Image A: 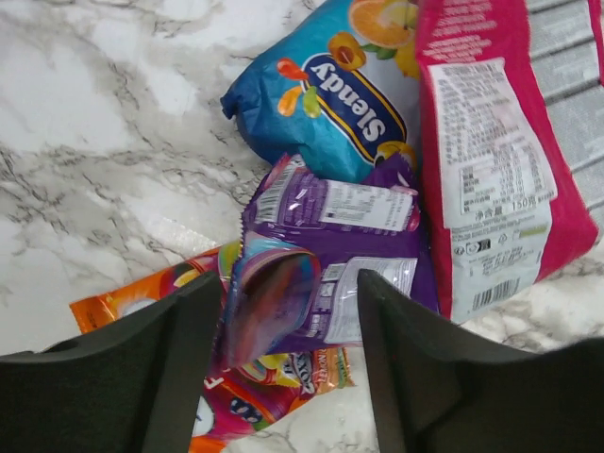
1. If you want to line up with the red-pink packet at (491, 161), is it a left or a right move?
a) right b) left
a) right
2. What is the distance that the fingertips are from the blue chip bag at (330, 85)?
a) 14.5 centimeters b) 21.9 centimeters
a) 14.5 centimeters
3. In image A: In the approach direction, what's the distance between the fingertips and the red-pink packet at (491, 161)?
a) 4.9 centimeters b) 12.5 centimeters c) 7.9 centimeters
c) 7.9 centimeters
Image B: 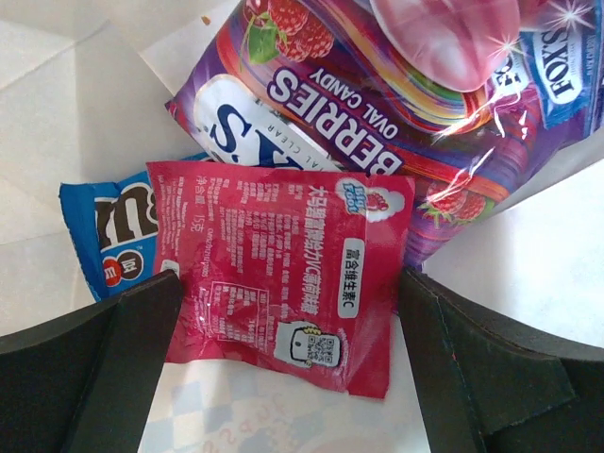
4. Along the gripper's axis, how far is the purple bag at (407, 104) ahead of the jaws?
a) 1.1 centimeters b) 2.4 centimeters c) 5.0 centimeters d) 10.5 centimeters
b) 2.4 centimeters
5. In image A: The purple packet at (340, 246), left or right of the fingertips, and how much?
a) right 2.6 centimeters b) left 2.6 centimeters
a) right 2.6 centimeters
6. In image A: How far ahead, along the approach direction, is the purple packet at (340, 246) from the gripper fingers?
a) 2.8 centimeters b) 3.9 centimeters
b) 3.9 centimeters
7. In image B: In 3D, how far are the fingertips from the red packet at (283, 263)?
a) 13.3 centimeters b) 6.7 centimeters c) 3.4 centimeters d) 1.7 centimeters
d) 1.7 centimeters
